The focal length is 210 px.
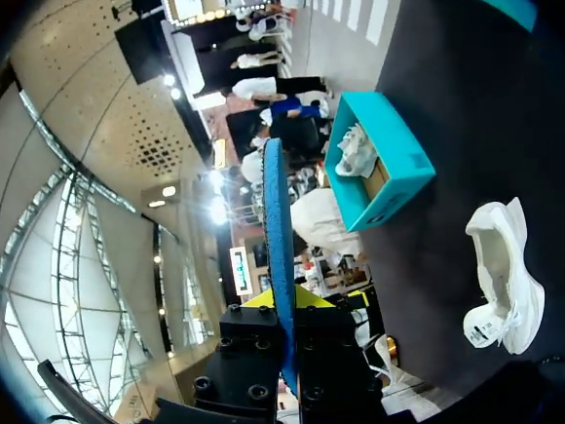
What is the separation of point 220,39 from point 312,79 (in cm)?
476.3

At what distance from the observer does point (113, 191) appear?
4223mm

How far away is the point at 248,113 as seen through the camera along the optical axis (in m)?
5.520

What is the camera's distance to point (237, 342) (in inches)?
2.81

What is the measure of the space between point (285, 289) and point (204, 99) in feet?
23.686

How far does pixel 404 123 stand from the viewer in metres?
0.431

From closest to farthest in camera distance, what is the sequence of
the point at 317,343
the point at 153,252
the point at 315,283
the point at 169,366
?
the point at 317,343 → the point at 315,283 → the point at 169,366 → the point at 153,252

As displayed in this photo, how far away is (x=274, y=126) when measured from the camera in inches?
94.75

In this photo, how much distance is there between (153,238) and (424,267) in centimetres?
645.3

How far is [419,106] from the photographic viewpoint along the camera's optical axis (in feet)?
1.186

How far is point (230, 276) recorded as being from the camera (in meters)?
6.764

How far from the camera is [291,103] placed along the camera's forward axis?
292.5 cm

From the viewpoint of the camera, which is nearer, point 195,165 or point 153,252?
point 153,252

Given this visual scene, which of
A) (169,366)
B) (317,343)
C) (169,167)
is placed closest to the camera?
(317,343)

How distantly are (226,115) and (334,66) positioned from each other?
4.502 metres

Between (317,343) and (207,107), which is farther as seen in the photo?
(207,107)

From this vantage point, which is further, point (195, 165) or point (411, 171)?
point (195, 165)

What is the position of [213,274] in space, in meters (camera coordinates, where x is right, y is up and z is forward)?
(-2.370, -2.142, 6.573)

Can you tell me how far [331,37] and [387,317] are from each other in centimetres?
297.7

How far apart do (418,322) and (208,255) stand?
6.828 meters

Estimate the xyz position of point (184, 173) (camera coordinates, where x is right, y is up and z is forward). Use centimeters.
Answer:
(-304.7, 120.2, 579.6)

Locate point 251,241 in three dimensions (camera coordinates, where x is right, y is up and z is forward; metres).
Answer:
(-1.017, -0.967, 6.714)

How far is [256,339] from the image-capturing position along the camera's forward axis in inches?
2.87
